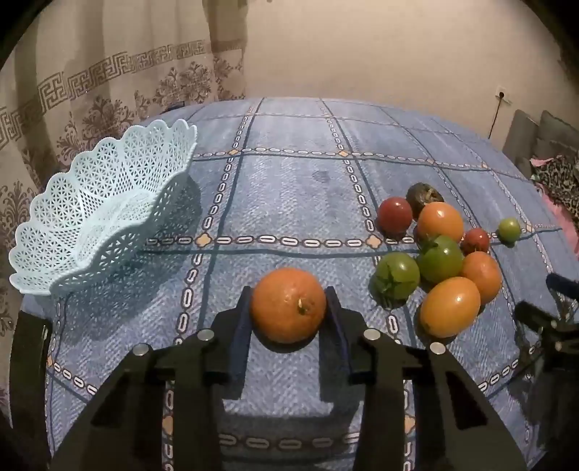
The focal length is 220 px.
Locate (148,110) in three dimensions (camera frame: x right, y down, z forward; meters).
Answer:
(-0.360, -0.329, 0.423)

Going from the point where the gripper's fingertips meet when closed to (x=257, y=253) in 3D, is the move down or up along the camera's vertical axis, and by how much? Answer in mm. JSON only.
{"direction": "up", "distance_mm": 24}

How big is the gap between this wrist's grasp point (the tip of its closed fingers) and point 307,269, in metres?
0.025

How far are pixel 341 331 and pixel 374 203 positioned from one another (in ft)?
0.457

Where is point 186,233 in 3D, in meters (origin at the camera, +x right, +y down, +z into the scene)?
(-0.079, -0.003, 0.162)

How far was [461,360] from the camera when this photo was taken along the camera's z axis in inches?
3.72

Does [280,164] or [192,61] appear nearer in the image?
[280,164]

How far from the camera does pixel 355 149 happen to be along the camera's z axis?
25.2 cm

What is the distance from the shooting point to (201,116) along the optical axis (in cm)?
33.5

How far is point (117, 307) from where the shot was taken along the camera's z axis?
0.383ft

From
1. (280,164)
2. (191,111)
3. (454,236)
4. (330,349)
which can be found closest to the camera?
(330,349)

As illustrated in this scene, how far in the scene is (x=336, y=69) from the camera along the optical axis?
817mm

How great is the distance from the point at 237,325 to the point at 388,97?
3.976 ft

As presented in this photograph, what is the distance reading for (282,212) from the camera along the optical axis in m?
0.177

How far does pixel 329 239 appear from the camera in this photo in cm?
16.2

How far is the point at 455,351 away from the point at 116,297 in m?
0.235

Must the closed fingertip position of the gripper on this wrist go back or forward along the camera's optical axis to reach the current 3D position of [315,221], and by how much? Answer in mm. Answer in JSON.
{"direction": "forward", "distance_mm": 42}

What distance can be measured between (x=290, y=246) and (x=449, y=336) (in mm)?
123

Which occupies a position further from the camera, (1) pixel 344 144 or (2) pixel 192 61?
(2) pixel 192 61

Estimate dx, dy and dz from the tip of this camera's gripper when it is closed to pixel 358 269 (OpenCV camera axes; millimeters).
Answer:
(49, -13, 15)

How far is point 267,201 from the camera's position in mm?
186

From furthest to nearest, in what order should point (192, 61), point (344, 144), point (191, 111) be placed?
point (192, 61) → point (191, 111) → point (344, 144)

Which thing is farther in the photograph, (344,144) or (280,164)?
(344,144)

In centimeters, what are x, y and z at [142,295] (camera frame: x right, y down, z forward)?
(-9.9, 3.9, 12.5)

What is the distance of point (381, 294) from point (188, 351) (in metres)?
0.117

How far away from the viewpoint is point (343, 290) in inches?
5.33

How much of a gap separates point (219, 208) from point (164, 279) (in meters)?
0.075
